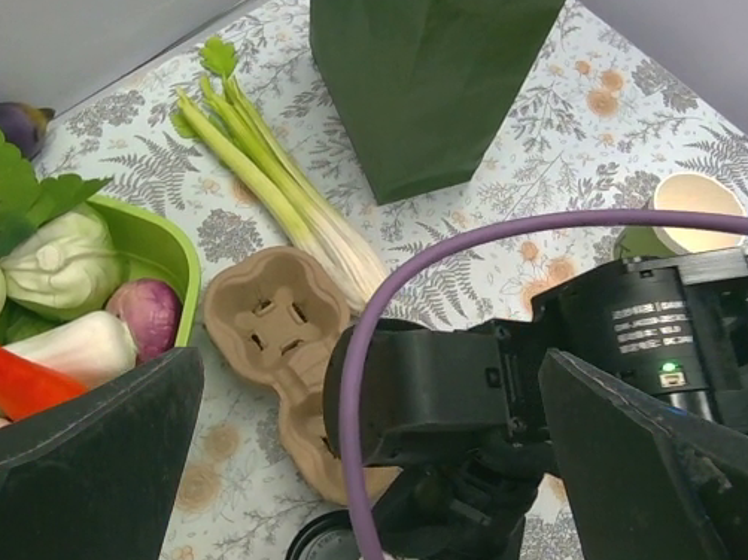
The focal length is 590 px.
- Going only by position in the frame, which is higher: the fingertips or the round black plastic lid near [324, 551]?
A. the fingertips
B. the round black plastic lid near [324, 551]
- A
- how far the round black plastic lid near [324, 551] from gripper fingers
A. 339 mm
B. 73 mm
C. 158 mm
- A
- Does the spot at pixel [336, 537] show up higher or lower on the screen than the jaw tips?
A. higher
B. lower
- B
